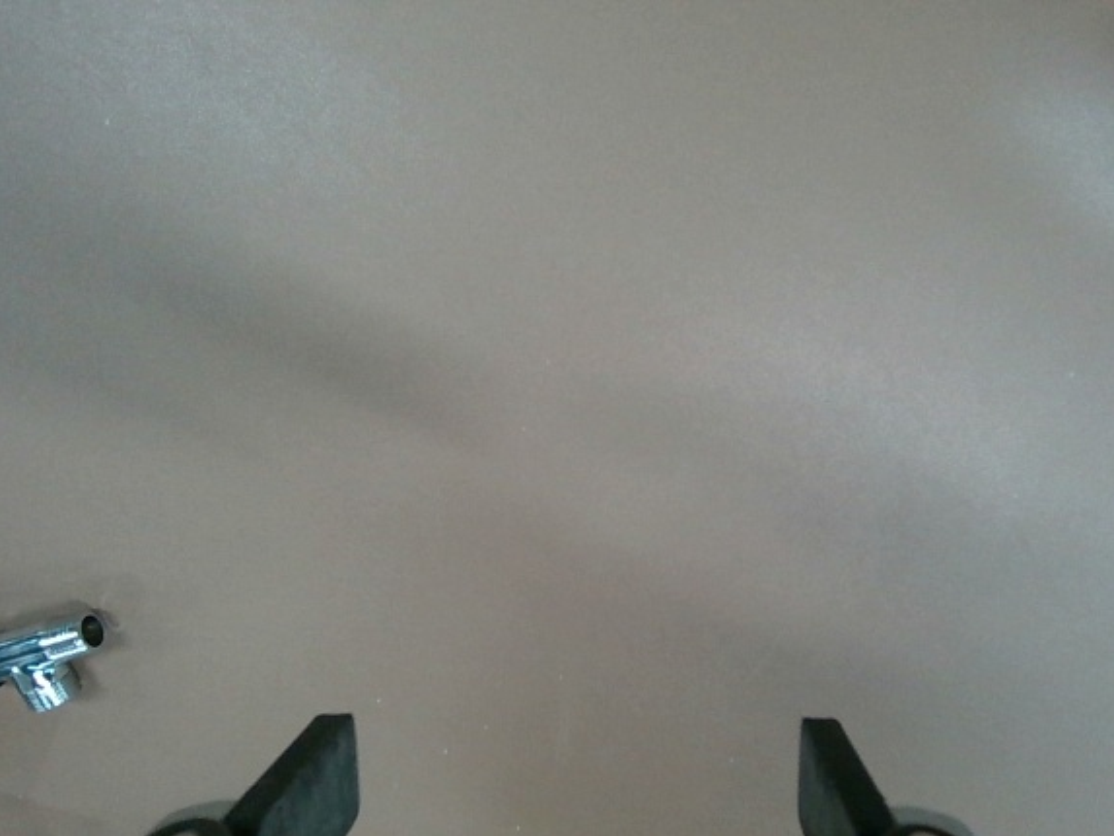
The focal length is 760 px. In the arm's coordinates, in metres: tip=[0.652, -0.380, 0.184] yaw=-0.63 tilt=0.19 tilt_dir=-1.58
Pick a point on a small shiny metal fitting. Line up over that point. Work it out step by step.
Small shiny metal fitting: pixel (45, 658)
Spot straight below the gripper: (554, 511)
Gap right in the image ≈ -0.220 m
Gap up in the image ≈ -0.048 m
Image right, in the arm's axes = (cos(yaw), sin(yaw)) = (cos(-0.63), sin(-0.63)) = (0.808, -0.589)
Image up, in the arm's axes = (-sin(yaw), cos(yaw)) = (0.589, 0.808)
Move = gap right × image right + gap up × image up = -0.220 × (0.808, -0.589) + (-0.048) × (0.589, 0.808) = (-0.206, 0.091) m
Goal = tip + move = (0.652, -0.380) + (-0.206, 0.091) = (0.446, -0.289) m
Length of the move = √((-0.206)² + 0.091²) = 0.225 m
Already lined up (within 0.02 m)? 0.225 ≥ 0.02, so no
